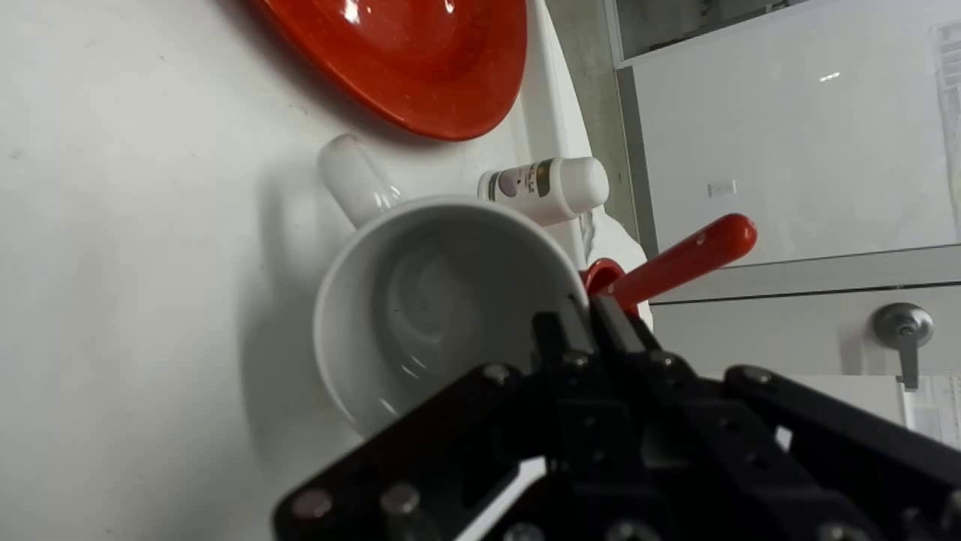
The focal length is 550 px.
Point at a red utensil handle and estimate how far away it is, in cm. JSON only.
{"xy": [718, 245], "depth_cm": 19.1}
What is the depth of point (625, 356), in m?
0.14
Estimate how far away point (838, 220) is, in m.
2.56
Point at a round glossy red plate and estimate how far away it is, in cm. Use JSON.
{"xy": [422, 57], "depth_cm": 29.7}
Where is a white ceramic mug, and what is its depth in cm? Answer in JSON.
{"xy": [448, 269], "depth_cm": 20.6}
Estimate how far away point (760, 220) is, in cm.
275.6
